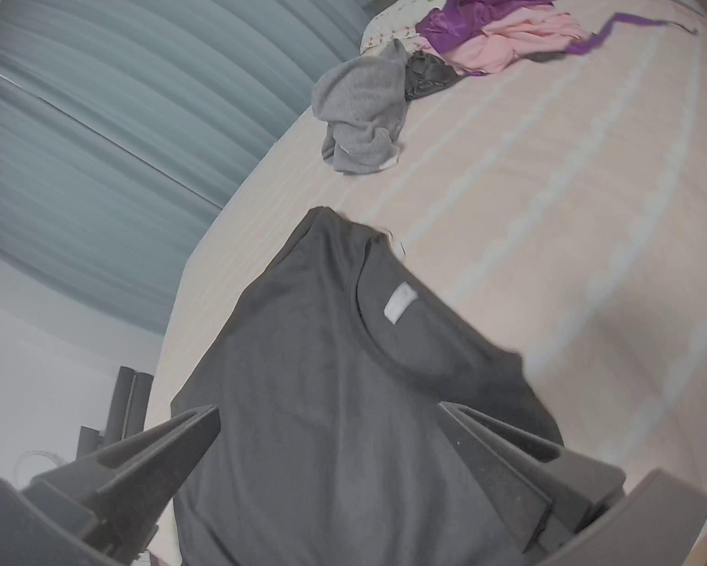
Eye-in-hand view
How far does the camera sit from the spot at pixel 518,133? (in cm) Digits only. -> 19.8
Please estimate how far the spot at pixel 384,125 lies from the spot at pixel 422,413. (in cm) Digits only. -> 36.3
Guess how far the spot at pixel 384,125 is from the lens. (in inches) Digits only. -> 12.6
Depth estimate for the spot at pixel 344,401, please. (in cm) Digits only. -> 19.3
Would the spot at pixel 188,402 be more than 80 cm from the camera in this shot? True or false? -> false
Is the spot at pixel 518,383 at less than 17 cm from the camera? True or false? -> true
